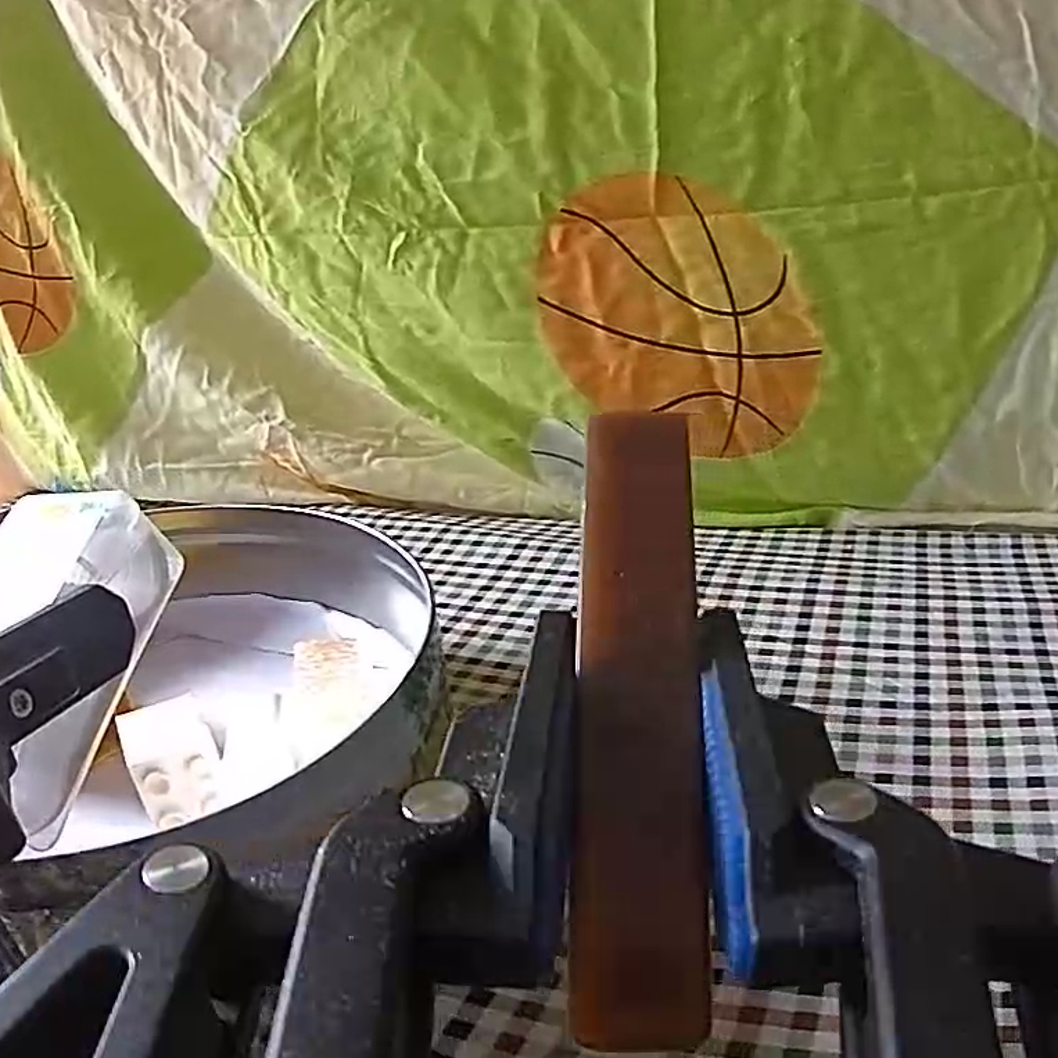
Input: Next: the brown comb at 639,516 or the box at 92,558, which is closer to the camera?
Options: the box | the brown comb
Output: the brown comb
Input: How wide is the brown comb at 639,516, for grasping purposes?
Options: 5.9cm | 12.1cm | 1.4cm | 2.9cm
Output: 1.4cm
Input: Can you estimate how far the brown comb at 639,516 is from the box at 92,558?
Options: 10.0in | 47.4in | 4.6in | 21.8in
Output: 4.6in
